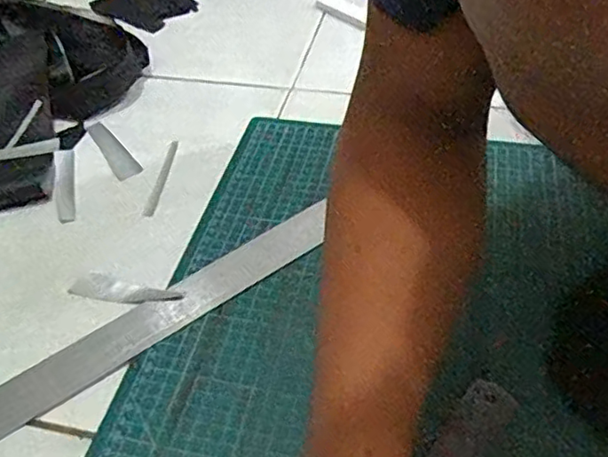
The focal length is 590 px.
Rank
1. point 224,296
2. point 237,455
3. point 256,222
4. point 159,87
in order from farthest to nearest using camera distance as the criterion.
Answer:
point 159,87, point 256,222, point 224,296, point 237,455

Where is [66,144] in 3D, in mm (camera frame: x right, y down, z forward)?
(-233, -83, 575)

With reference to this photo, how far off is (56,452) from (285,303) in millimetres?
179

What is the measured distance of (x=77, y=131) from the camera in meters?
0.589

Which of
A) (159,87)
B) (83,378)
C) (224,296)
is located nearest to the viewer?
(83,378)

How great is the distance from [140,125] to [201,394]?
0.317m

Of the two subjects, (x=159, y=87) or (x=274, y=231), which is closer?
(x=274, y=231)

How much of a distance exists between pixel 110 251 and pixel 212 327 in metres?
0.121

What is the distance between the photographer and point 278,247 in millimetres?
471

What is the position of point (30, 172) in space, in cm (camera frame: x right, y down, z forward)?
(-25.6, -5.2, 54.9)

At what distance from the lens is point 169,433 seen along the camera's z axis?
0.374 meters

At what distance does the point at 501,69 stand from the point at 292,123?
0.250 m

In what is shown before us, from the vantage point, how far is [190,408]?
1.265ft

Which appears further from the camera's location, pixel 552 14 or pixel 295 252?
pixel 295 252

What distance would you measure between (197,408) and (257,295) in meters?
0.096

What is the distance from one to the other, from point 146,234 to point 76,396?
14.6 cm

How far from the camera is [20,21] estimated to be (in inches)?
25.90

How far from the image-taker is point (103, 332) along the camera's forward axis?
42.6 cm

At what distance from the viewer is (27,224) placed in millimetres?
506

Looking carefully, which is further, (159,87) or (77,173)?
(159,87)

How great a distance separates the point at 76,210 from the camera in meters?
0.518

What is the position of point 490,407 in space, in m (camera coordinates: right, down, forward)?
(0.116, 0.111, 0.364)

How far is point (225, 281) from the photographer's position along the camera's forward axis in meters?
0.451
